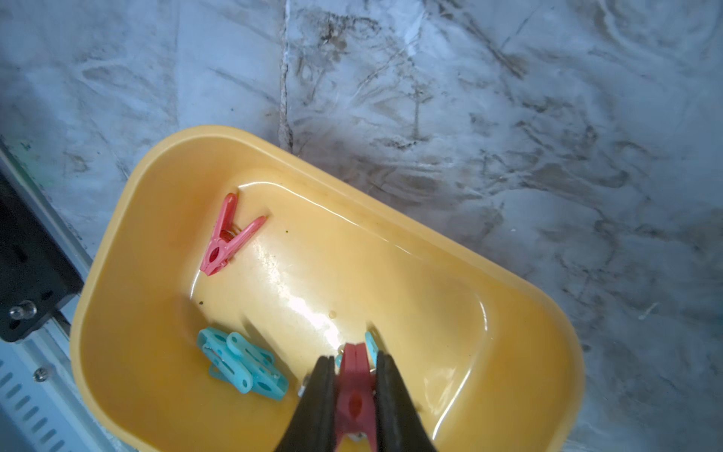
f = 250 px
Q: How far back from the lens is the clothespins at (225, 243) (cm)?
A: Approximately 17.7 centimetres
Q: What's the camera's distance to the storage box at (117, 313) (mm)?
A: Approximately 146 millimetres
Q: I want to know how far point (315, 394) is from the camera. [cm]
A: Approximately 7.3 centimetres
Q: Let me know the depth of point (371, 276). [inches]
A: Approximately 7.3 inches
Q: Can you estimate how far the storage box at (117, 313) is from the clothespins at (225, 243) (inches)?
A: Approximately 2.6 inches
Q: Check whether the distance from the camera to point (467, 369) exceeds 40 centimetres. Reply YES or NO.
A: NO
